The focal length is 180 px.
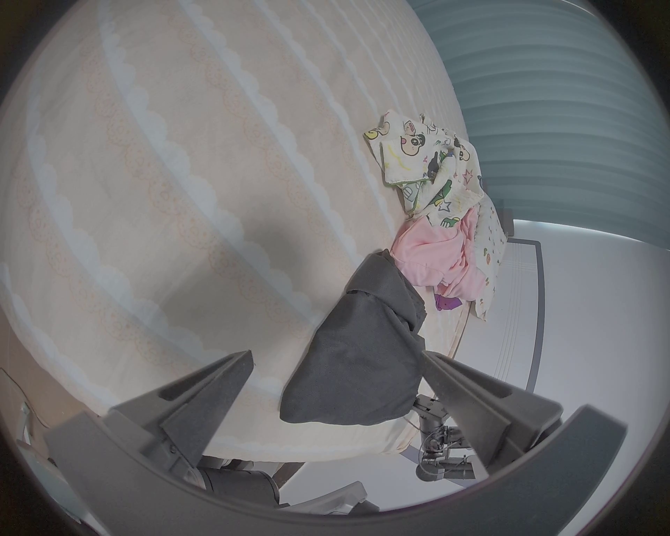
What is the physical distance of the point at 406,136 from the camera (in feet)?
0.609

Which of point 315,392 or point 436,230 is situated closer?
point 315,392

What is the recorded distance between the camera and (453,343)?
0.745 meters

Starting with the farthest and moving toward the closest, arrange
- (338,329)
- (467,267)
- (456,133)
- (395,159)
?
(456,133), (467,267), (395,159), (338,329)

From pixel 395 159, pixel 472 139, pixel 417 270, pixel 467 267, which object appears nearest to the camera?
pixel 395 159

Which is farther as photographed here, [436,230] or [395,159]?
[436,230]

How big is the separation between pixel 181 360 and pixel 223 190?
11.9 cm

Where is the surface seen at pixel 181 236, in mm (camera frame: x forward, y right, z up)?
(89, -92, 19)

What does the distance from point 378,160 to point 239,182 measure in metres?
0.163

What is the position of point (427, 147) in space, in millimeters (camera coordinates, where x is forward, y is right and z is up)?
(195, 123, 160)

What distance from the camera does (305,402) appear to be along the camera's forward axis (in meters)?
0.149

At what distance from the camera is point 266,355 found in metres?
0.137

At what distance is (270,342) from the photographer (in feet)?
0.457

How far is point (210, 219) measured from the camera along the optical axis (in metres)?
0.100

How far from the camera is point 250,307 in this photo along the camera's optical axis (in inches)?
4.92

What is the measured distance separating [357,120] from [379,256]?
15.8 cm

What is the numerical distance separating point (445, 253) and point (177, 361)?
0.327 meters

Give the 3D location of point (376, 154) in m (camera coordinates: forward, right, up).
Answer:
(0.190, 0.049, 0.135)

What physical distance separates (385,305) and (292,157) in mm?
166

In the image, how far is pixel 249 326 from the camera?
12.6cm

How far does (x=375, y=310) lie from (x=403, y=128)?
0.233 metres

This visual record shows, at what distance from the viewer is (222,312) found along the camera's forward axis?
0.365ft

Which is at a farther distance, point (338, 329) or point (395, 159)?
point (395, 159)
